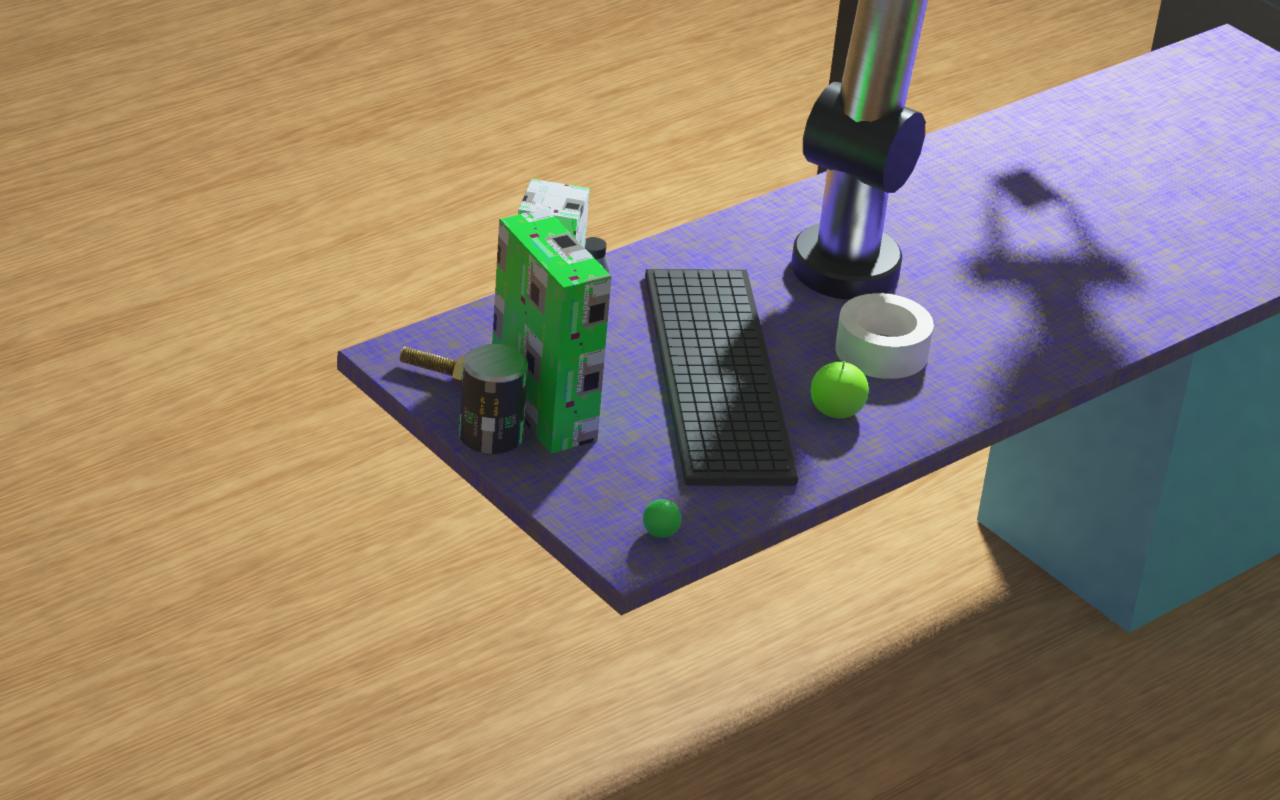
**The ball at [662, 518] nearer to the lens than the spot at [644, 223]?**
yes

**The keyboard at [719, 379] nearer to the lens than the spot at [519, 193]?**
yes

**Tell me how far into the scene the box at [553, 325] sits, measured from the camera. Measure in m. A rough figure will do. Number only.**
3.2

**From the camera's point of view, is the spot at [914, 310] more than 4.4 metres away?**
no

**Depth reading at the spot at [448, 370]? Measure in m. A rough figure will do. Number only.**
3.3

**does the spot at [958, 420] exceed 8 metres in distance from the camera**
no

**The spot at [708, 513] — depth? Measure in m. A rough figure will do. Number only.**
3.2

